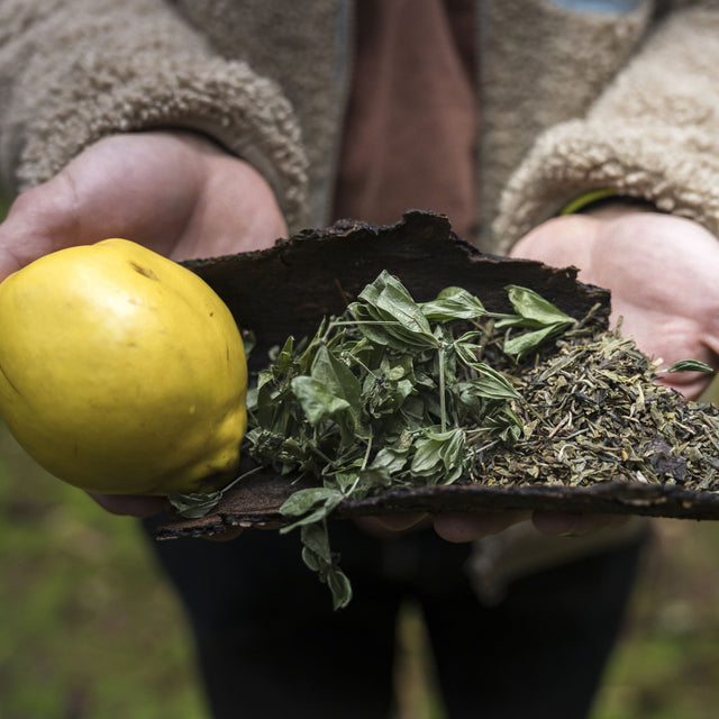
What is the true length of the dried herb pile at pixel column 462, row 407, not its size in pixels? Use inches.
7.6 in.
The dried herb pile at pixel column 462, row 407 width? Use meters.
I'd put it at 0.080 m.
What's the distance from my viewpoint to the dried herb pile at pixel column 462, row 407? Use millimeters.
Close to 480 mm.
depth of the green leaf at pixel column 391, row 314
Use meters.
It's roughly 0.476 m from the lens.
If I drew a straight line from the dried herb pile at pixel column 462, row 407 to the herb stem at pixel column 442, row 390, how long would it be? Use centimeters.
Estimated: 1.5 cm.
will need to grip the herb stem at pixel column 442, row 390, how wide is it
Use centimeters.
My estimate is 0.2 cm.
